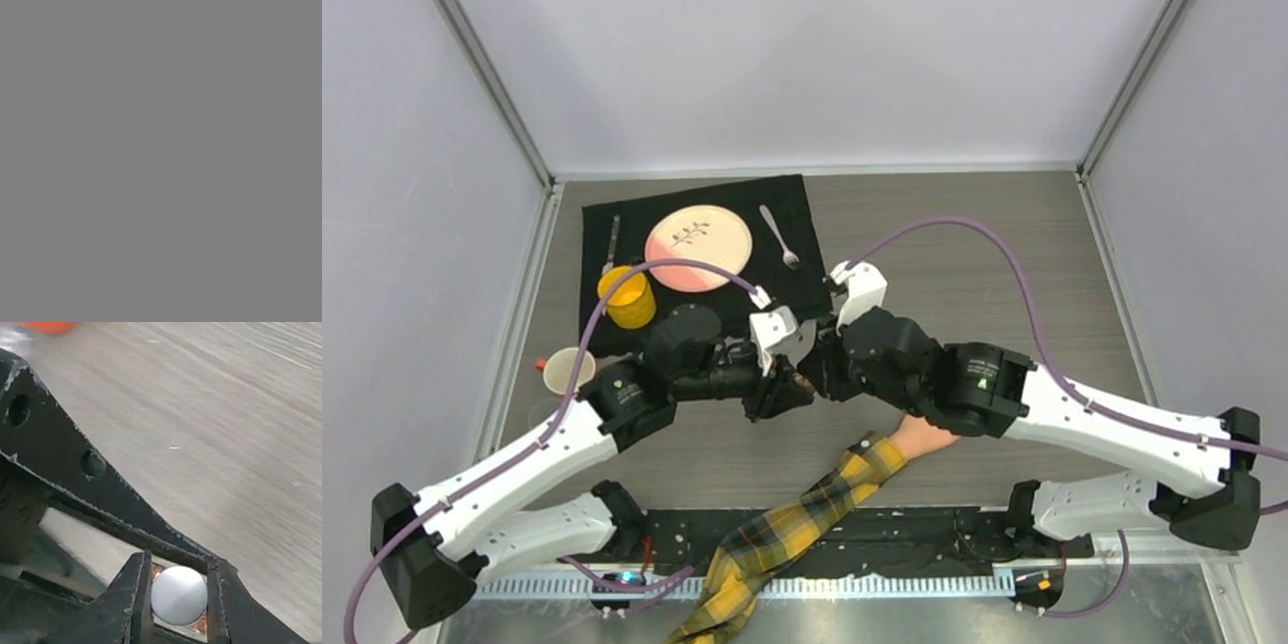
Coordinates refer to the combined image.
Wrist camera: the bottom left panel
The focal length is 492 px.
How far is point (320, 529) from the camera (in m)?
0.392
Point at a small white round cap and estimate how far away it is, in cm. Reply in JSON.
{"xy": [179, 594], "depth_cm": 12.7}
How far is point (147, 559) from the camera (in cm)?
14.0
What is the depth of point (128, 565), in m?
0.134
